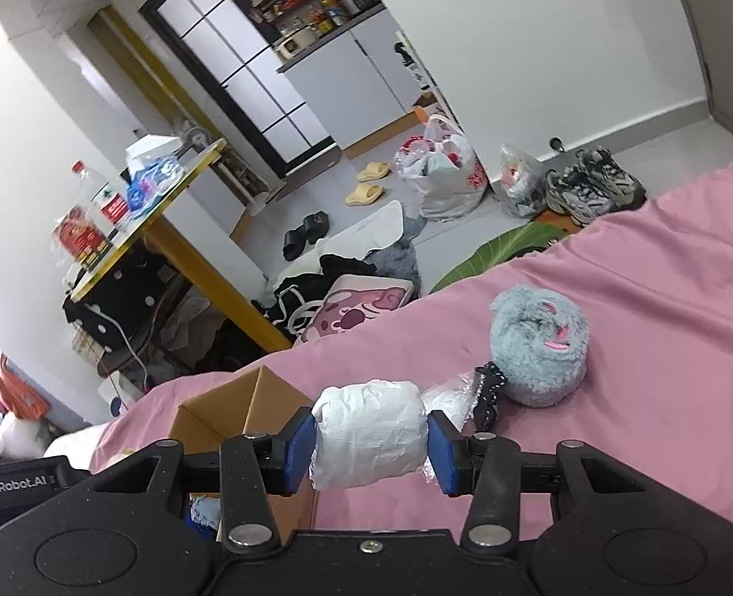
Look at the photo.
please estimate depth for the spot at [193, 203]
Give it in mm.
about 1603 millimeters
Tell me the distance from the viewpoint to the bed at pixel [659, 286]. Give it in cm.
about 25.9 centimeters
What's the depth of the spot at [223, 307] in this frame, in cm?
about 106.4 centimeters
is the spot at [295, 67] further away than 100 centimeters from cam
yes
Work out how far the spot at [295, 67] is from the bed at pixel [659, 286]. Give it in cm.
about 232.1 centimeters
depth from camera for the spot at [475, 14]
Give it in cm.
about 90.8 centimeters
